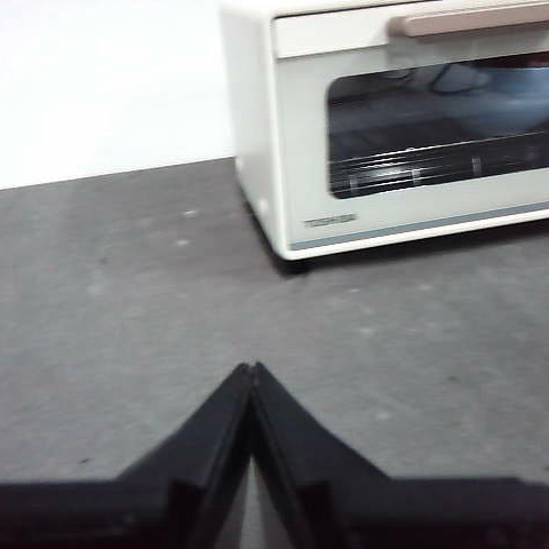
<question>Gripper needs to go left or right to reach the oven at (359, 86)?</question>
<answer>Right</answer>
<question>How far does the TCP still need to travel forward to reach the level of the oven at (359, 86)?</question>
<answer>~27.4 cm</answer>
